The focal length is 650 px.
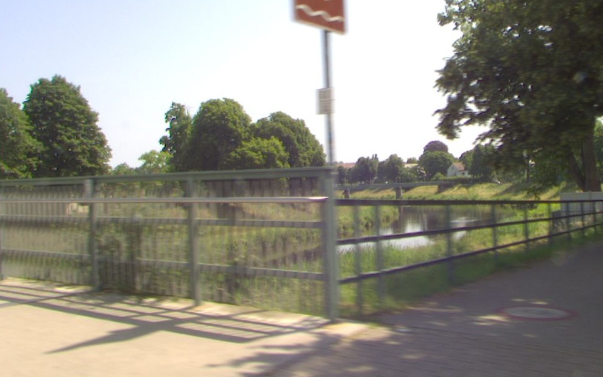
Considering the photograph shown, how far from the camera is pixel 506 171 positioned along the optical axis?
13.8 m

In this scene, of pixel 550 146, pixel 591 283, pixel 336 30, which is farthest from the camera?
pixel 550 146

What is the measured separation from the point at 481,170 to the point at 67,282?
955cm

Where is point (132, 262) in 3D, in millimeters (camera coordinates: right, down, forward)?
(-1809, 761, 7093)

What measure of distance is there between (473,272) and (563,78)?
20.4ft

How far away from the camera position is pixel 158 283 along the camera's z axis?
7090 millimetres

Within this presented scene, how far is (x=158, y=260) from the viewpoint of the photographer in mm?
6880

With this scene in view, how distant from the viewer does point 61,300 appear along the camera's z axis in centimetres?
727

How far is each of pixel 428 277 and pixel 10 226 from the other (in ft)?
18.0

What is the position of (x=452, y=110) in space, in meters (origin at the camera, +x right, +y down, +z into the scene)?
(3.55, -1.74, 14.88)

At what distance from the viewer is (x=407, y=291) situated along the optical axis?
758 cm

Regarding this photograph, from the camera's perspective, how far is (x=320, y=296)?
38750mm

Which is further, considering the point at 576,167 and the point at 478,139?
the point at 576,167

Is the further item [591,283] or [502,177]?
[502,177]

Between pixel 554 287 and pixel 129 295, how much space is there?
4.96m

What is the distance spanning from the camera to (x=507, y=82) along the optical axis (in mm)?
14678

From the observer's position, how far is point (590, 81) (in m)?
12.7

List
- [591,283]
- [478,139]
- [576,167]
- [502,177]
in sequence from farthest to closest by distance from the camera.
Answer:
[576,167] > [478,139] > [502,177] > [591,283]

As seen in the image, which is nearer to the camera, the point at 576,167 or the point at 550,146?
the point at 550,146

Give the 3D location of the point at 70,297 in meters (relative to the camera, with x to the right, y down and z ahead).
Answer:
(-2.57, 1.17, 7.41)

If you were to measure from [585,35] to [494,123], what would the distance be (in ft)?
9.76

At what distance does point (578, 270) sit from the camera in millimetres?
9273

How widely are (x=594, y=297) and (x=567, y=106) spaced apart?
6659 millimetres
